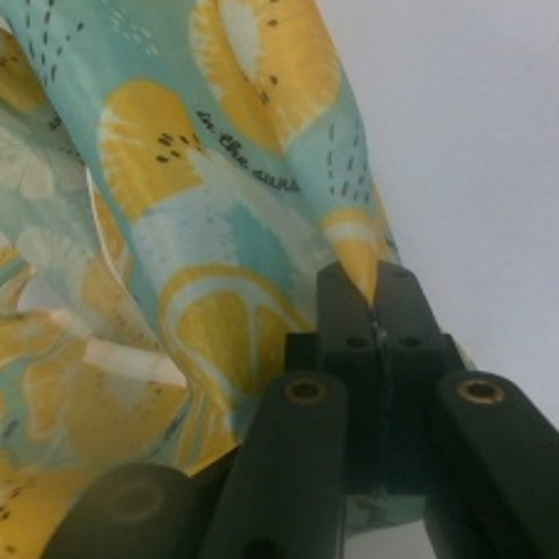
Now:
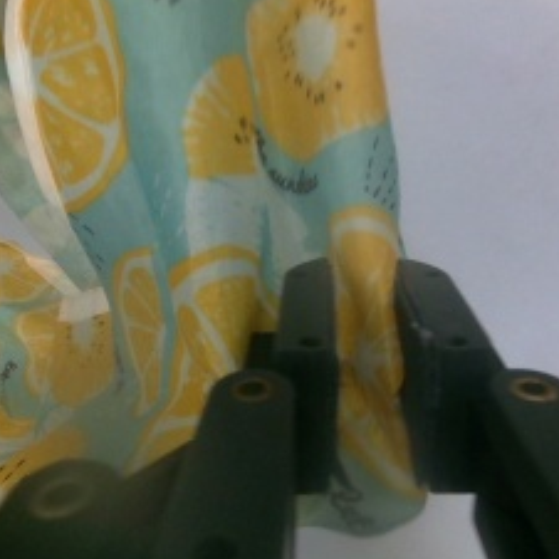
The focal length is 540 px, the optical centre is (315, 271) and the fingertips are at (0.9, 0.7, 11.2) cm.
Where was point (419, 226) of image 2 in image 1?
[435, 224]
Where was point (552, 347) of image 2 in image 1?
out of view
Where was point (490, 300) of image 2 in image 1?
[514, 300]
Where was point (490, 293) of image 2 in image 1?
[514, 293]
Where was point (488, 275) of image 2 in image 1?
[511, 274]
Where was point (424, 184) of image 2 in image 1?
[439, 180]
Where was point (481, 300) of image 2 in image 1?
[504, 301]
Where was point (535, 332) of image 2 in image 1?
out of view
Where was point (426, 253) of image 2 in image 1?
[443, 252]
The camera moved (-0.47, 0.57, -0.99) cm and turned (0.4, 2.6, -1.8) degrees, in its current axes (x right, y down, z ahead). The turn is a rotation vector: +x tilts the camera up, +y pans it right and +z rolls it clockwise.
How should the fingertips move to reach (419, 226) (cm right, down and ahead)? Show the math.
Same point in image 1: (435, 224)
Lens distortion: small
With the camera's turn undone = (435, 224) rotated by (-0.4, -2.6, 1.8) degrees = (411, 232)
Disparity in x = 411 − 419 = -8 px, too small to triangulate
Estimated depth ≈ 35.0 cm
Right of the camera = (x − centre x) × depth ÷ focal length = (419 − 315) × 35.0 ÷ 540 = 6.7 cm
Down from the camera = (y − centre y) × depth ÷ focal length = (226 − 271) × 35.0 ÷ 540 = -2.9 cm
Offset = (right, down, depth) − fingertips = (6.7, -2.9, 35.0) − (0.9, 0.7, 11.2) = (5.8, -3.6, 23.8) cm
Would the fingertips close on that exact spot? no
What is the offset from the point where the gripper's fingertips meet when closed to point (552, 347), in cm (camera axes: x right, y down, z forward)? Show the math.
Same point in image 1: out of view, so can't triangulate
Estimated depth ≈ 32.8 cm
Right of the camera = (x − centre x) × depth ÷ focal length = (552 − 315) × 32.8 ÷ 540 = 14.4 cm
Down from the camera = (y − centre y) × depth ÷ focal length = (347 − 271) × 32.8 ÷ 540 = 4.6 cm
Offset = (right, down, depth) − fingertips = (14.4, 4.6, 32.8) − (0.9, 0.7, 11.2) = (13.5, 3.9, 21.6) cm
Would the fingertips close on that exact spot? no
